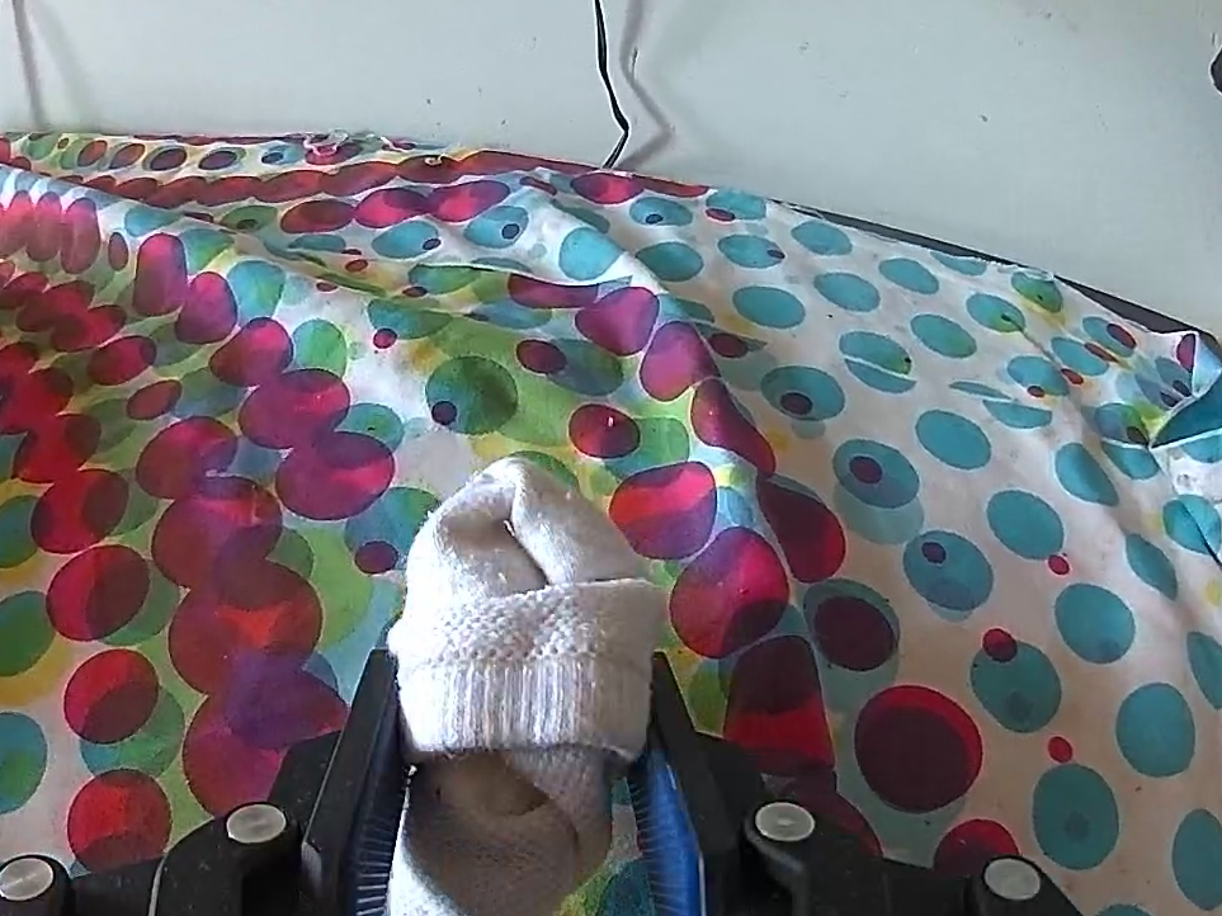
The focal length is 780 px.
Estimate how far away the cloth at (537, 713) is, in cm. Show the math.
Real span ~ 3.3 cm
Edge pixels: (400, 693), (644, 729)
Span in the image = sqrt((644 - 400)**2 + (729 - 693)**2) = 247 px
Depth = focal length * real span / span in the image = 780 * 3.3 / 247 = 10.4 cm
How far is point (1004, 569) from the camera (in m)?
0.17
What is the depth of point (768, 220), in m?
0.28
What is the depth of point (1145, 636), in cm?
14.5
